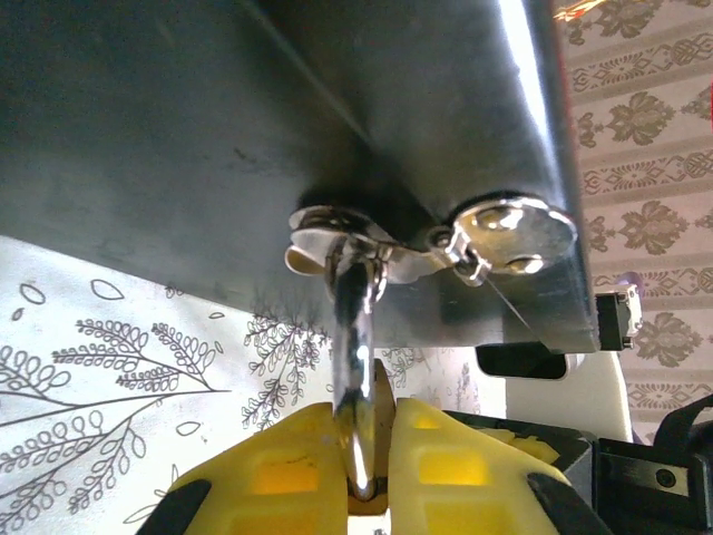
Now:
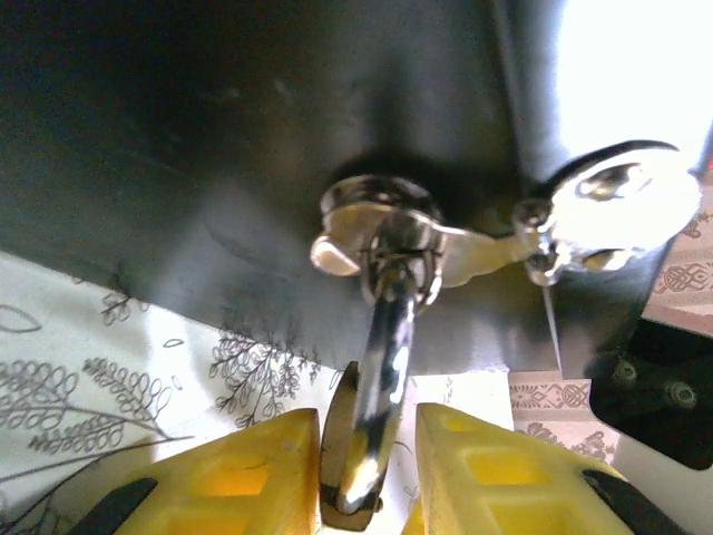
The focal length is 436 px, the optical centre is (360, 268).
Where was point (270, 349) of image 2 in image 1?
[294, 327]
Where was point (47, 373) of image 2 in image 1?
[128, 331]
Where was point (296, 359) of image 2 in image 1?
[317, 336]
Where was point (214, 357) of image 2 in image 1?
[248, 329]
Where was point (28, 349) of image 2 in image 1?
[115, 312]
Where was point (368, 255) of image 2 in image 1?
moved
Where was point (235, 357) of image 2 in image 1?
[265, 330]
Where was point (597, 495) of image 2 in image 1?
on the gripper
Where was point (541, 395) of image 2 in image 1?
hidden
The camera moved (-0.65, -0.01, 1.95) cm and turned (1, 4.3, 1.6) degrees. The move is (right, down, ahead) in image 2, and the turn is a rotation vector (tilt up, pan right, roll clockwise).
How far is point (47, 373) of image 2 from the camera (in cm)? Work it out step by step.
Same point in image 1: (128, 331)
Lens distortion: small
With the camera's turn undone = (128, 331) rotated by (-1, -4.3, -1.6) degrees = (86, 349)
Parallax in x = 86 − 47 = 39 px
Pixels from centre = 86 − 360 = -274 px
Depth = (focal length × move right − pixels from centre × move ahead) ÷ parallax = (436 × (-0.65) − (-274) × 1.95) ÷ 39 = (-283.4 − (-534.3)) ÷ 39 = 250.9 ÷ 39 = 6.4 cm
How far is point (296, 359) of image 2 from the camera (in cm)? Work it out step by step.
Same point in image 1: (317, 336)
Lens distortion: small
With the camera's turn undone = (317, 336) rotated by (-1, -4.3, -1.6) degrees = (286, 346)
Parallax in y = 346 − 359 = -13 px
Pixels from centre = 346 − 268 = 78 px
Depth = (focal length × move down − pixels from centre × move ahead) ÷ parallax = (436 × (-0.01) − 78 × 1.95) ÷ (-13) = (-4.36 − 152.1) ÷ (-13) = -156.46 ÷ (-13) = 12.0 cm
